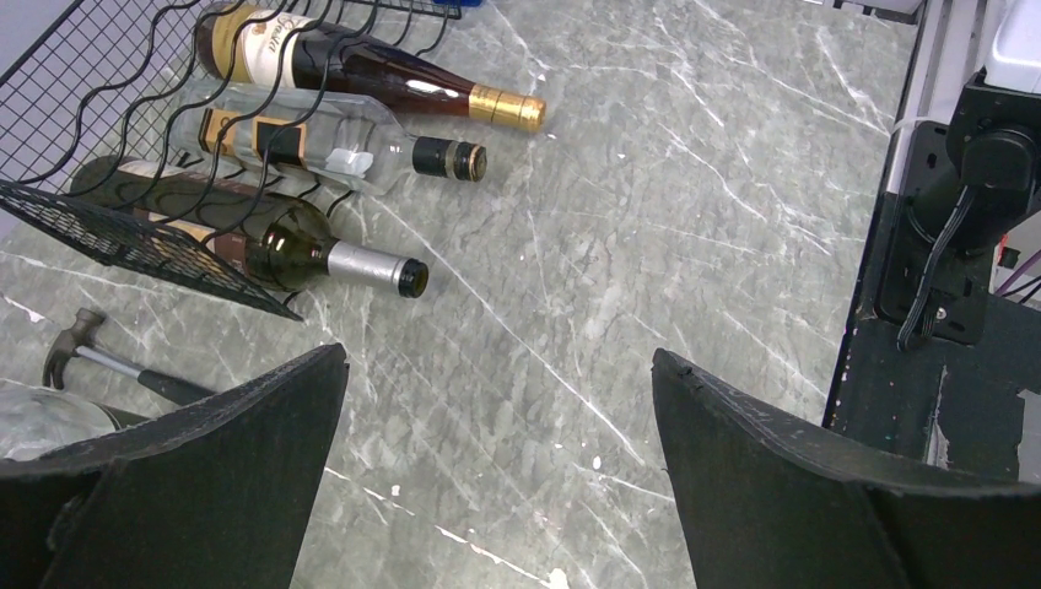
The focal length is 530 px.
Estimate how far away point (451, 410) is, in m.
0.39
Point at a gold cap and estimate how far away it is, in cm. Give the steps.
Location: (500, 107)
Edges: (469, 100), (544, 116)
Span in pixels = sqrt((544 - 469)^2 + (116 - 100)^2) = 77 px
True span: about 6.6 cm
Depth = focal length * true span / span in pixels = 530 * 6.6 / 77 = 45.4 cm
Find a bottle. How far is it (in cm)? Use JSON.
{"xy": [280, 248], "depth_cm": 38.3}
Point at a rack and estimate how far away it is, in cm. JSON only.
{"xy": [81, 79], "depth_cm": 50.3}
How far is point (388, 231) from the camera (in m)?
0.46
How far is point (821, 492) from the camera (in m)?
0.07
